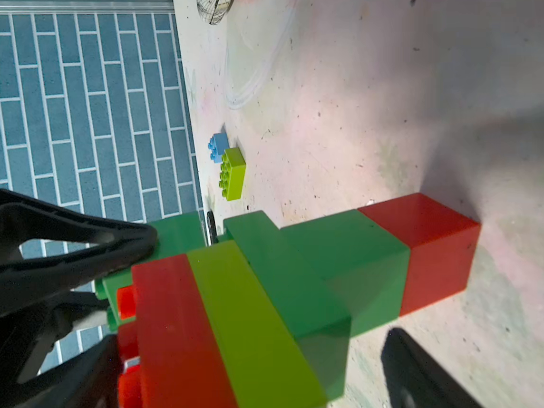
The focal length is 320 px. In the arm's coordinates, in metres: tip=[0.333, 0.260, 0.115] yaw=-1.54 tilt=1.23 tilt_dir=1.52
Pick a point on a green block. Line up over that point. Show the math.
Green block: pixel (280, 309)
Spot straight below the gripper: (495, 261)
Error right in the image ≈ 0.002 m
Error up in the image ≈ 0.012 m, after correcting for the viewing angle (in raw pixels, the point is below the landing spot)
Image right, in the arm's axes = (cos(yaw), sin(yaw)) = (cos(-1.54), sin(-1.54)) = (0.031, -1.000)
Image up, in the arm's axes = (-sin(yaw), cos(yaw)) = (1.000, 0.031)
Move = error right × image right + error up × image up = 0.002 × (0.031, -1.000) + 0.012 × (1.000, 0.031) = (0.012, -0.002) m
New position = tip + move = (0.333, 0.260) + (0.012, -0.002) = (0.345, 0.258) m
Distance to move = √(0.012² + (-0.002)²) = 0.012 m
Lined up already (within 0.02 m)? 0.012 < 0.02, so yes
